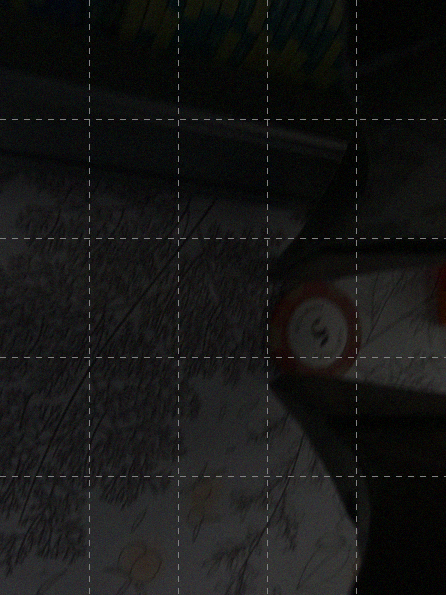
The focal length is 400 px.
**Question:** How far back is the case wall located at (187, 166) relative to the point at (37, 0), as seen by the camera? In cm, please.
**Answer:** 3.2 centimeters

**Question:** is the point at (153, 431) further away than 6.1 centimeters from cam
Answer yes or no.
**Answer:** Yes

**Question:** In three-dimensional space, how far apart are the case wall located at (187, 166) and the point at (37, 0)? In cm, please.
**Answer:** 4.6 centimeters

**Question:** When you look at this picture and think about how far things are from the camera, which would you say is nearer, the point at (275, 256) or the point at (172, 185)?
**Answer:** The point at (172, 185)

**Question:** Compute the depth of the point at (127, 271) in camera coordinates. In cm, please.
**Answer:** 13.5 centimeters

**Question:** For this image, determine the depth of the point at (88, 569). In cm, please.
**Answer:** 12.1 centimeters

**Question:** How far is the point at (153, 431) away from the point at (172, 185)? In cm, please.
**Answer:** 8.0 centimeters

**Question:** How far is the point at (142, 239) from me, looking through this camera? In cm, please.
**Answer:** 13.8 centimeters

